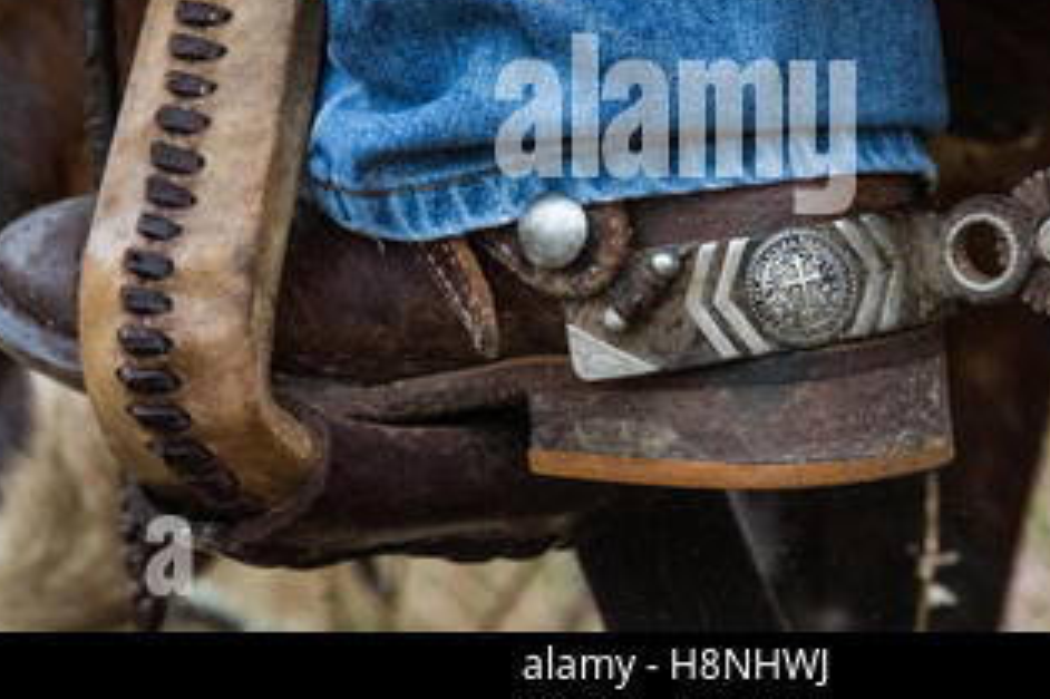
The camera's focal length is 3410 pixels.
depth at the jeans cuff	101.7 cm
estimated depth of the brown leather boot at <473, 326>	104.8 cm
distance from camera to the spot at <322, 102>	107.1 cm
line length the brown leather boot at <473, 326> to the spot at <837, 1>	15.0 cm
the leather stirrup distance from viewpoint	104.7 cm
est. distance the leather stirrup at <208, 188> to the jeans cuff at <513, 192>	9.9 cm
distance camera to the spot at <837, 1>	102.5 cm
